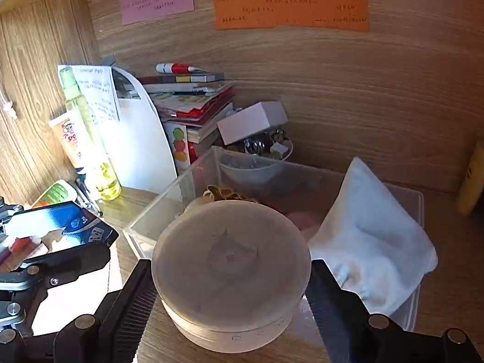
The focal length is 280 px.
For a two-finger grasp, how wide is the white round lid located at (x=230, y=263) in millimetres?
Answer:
61 millimetres
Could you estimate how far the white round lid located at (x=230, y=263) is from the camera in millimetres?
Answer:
105 millimetres
